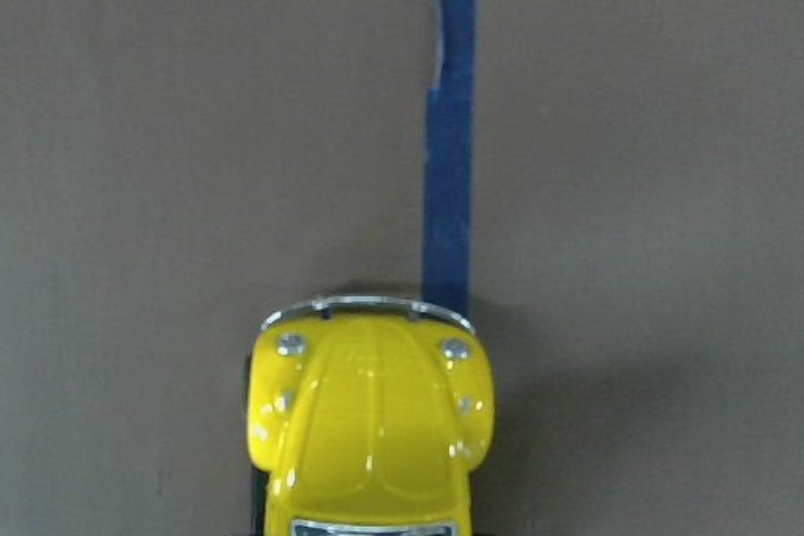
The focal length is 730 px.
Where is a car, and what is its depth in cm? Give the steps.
Pixel: (371, 410)
Edges: (265, 494), (468, 494)
Apparent size = 468 − 265 = 203 px
Real size ≈ 3.6 cm
Depth = focal length × real size ÷ apparent size = 730 × 3.6 ÷ 203 = 12.9 cm
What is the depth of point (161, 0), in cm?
14.7
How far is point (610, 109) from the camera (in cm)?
15.1
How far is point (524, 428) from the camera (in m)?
0.161
